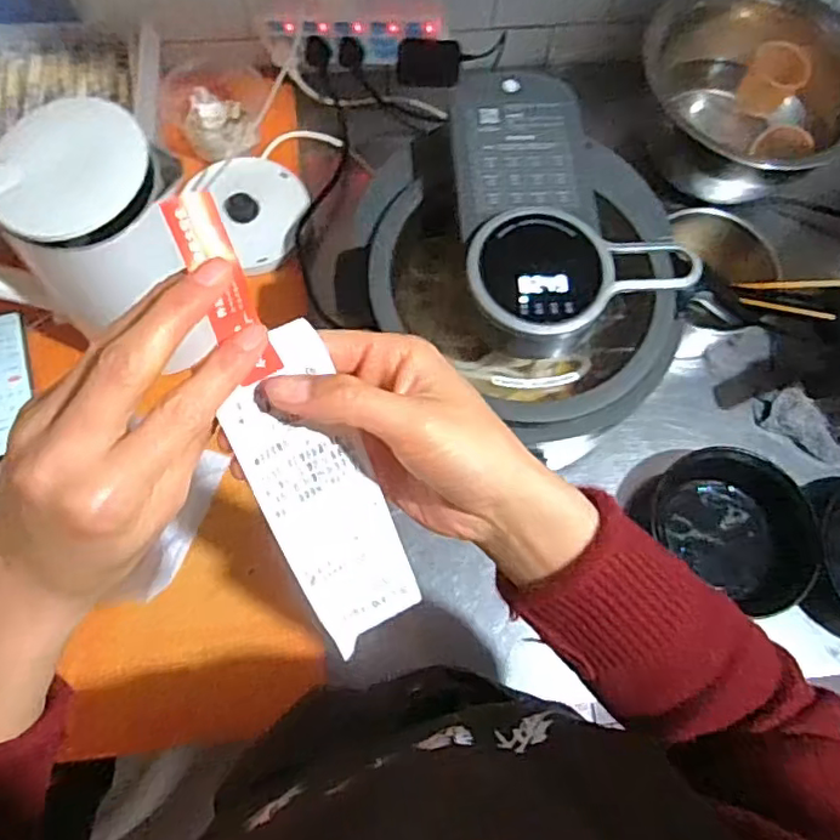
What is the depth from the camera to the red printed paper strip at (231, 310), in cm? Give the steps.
Edges: (181, 193), (261, 380)
Real size across the line of sight ≈ 8.1 cm
Apparent size = √((261 - 181)² + (380 - 193)²) = 203 px
Focal length ≈ 680 px
Distance = focal length × real size / apparent size = 680 × 8.1 / 203 = 27.1 cm
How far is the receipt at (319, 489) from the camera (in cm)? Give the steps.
Edges: (270, 331), (406, 612)
Real size across the line of sight ≈ 14.2 cm
Apparent size = √((406 - 270)² + (612 - 331)²) = 312 px
Distance = focal length × real size / apparent size = 680 × 14.2 / 312 = 30.9 cm
